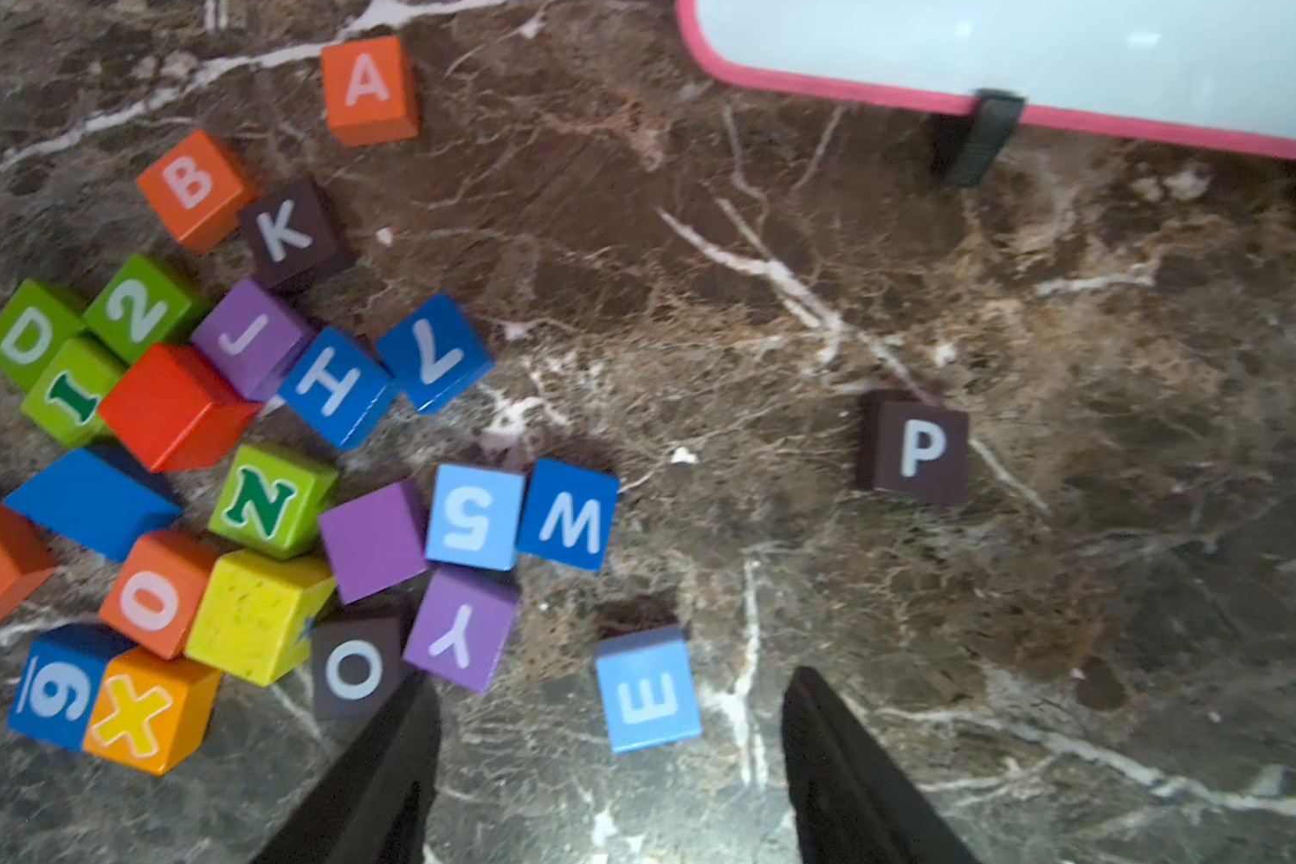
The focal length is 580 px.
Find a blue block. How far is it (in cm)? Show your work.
Position in the image: (648, 690)
Edge pixels: (602, 698), (691, 680)
Size in the image = sqrt((691 - 602)**2 + (698 - 680)**2) = 91 px
Actual size ~ 2.9 cm
Depth = focal length * actual size / size in the image = 580 * 2.9 / 91 = 18.5 cm
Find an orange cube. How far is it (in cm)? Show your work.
Position in the image: (197, 188)
Edge pixels: (163, 222), (237, 161)
Size in the image = sqrt((237 - 163)**2 + (222 - 161)**2) = 96 px
Actual size ~ 3.3 cm
Depth = focal length * actual size / size in the image = 580 * 3.3 / 96 = 19.9 cm
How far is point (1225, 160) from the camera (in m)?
0.216
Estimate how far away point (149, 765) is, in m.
0.188
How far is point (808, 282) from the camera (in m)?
0.217
